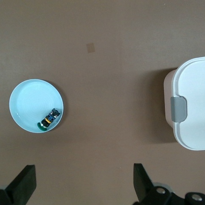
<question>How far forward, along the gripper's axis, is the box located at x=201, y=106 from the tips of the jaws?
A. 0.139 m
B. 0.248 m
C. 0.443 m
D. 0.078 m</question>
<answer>B</answer>
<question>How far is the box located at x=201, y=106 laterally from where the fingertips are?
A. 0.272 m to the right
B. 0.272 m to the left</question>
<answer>A</answer>
